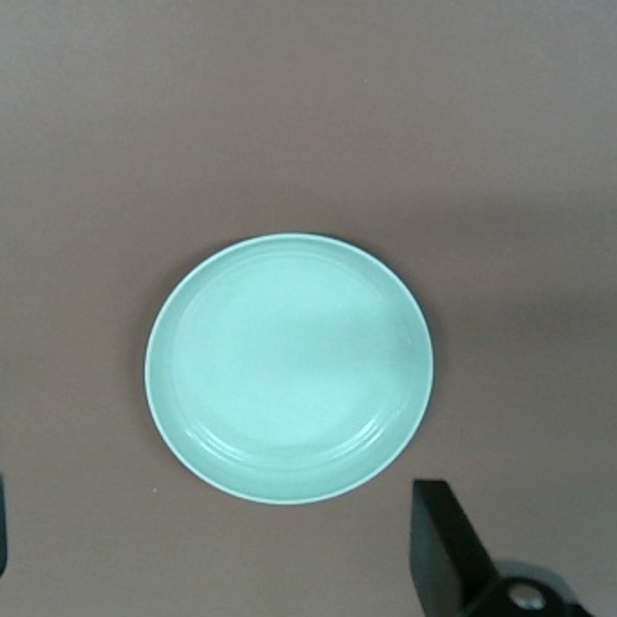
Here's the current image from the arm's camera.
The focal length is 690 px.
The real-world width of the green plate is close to 19.8 centimetres.
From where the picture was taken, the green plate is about 49.6 centimetres away.
